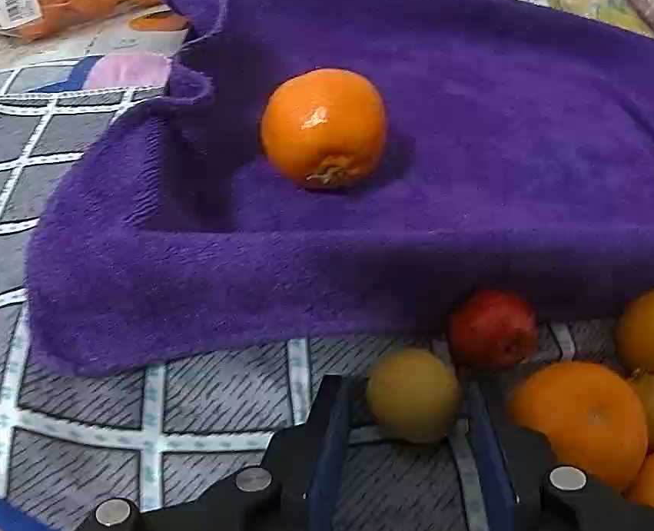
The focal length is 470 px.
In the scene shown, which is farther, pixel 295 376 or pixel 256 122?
pixel 256 122

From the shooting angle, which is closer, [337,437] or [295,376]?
[337,437]

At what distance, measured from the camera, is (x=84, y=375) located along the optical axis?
0.118 metres

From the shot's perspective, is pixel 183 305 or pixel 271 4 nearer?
pixel 183 305

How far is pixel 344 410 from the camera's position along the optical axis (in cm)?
10.5

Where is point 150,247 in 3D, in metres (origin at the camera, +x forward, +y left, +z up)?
(0.109, 0.043, 0.004)

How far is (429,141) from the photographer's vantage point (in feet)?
0.641

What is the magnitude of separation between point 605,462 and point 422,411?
1.89 inches

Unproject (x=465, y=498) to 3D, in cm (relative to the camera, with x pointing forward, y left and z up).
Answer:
(10.9, -3.4, -6.1)

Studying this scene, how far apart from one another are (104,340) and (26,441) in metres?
0.036

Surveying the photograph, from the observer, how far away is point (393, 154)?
187mm

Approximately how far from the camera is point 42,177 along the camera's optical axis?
170mm

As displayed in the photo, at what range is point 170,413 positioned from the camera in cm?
12.0

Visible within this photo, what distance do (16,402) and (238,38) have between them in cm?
19.0

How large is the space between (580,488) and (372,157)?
0.398ft

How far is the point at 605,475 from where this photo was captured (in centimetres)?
9.2

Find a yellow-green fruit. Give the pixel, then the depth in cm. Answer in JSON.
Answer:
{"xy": [414, 394], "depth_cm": 11.1}

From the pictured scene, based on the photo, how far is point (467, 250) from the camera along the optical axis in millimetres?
119
